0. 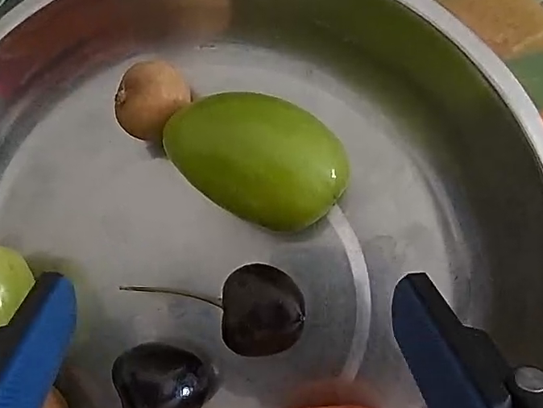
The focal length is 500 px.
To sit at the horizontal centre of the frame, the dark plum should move right.
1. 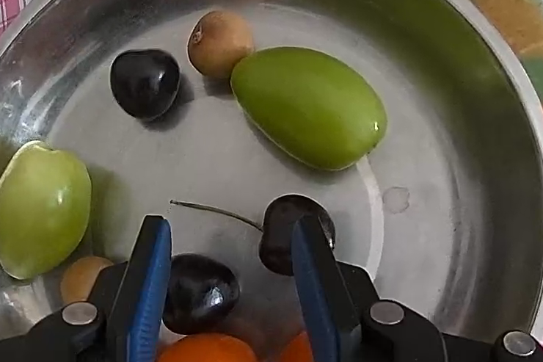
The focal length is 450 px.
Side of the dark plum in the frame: left.
